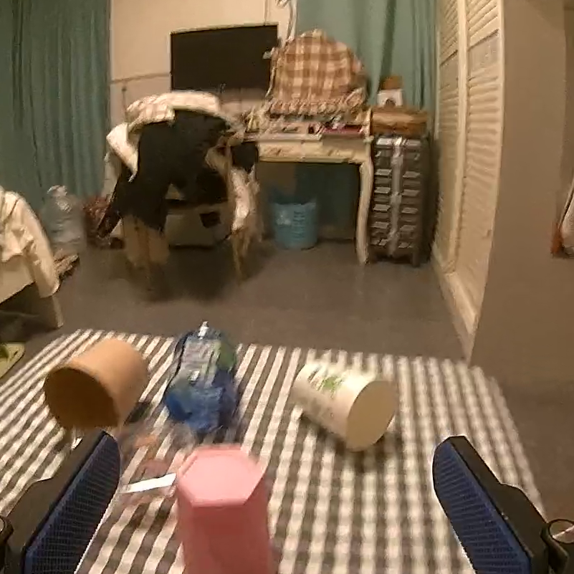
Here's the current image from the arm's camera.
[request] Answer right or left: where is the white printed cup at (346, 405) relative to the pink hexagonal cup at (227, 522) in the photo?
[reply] right
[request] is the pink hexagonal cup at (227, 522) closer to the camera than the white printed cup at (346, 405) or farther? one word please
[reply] closer
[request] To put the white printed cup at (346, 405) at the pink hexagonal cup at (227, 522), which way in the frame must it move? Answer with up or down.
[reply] down
